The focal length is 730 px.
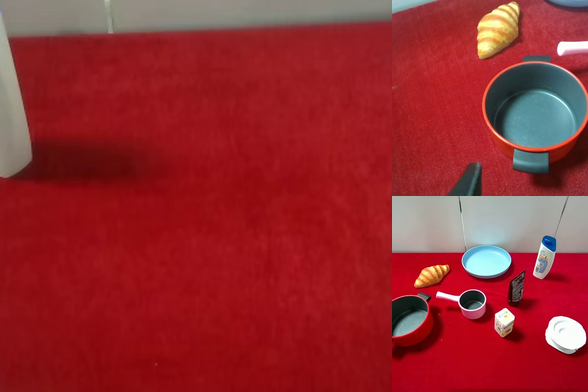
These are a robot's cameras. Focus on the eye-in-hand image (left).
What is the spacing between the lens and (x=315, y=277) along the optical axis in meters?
0.468

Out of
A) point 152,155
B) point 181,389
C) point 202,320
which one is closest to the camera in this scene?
point 181,389

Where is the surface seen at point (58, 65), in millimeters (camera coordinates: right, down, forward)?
(-114, -109, 627)

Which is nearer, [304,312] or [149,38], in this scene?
[304,312]

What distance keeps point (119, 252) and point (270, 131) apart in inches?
6.42

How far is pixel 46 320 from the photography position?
0.446 meters

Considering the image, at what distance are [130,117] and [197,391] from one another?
0.247m

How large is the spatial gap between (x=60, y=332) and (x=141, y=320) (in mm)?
47

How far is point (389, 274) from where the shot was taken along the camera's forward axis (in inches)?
18.44

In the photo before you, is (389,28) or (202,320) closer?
(202,320)

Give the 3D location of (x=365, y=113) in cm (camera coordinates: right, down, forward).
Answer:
(13.7, -6.7, 58.5)

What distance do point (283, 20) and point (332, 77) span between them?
0.101 m

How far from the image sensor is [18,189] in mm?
525

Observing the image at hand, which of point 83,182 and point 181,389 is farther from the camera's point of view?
point 83,182

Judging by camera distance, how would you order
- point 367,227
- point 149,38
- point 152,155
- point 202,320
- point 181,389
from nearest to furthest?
1. point 181,389
2. point 202,320
3. point 367,227
4. point 152,155
5. point 149,38

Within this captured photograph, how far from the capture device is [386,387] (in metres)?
0.411

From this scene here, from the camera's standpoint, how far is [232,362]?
0.424 m

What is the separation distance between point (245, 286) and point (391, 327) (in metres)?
0.093

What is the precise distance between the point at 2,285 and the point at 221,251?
0.139 metres

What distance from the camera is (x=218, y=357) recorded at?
0.426 metres

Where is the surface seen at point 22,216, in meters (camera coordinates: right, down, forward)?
(-0.117, 0.014, 0.506)

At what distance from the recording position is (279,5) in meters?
0.678

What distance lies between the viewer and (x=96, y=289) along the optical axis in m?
0.463
